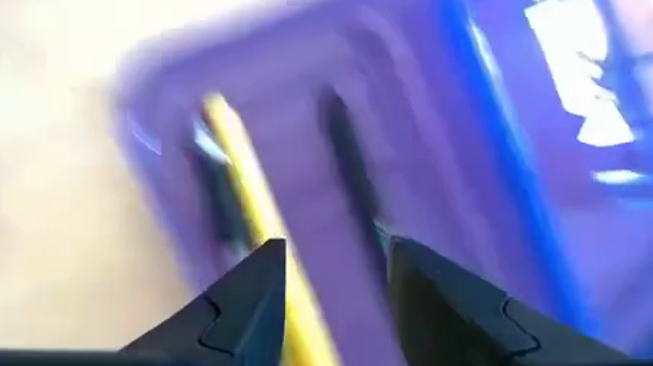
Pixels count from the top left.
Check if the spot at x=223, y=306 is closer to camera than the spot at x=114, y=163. Yes.
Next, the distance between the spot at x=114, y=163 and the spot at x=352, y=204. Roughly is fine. 4 inches.
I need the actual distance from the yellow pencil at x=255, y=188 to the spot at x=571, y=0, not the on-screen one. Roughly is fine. 9 inches.
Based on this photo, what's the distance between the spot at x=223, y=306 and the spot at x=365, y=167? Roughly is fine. 6 inches.
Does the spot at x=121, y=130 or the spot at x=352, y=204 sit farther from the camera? The spot at x=352, y=204.
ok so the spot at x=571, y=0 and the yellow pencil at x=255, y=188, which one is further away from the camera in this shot The spot at x=571, y=0.
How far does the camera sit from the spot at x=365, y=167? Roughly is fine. 9 inches.
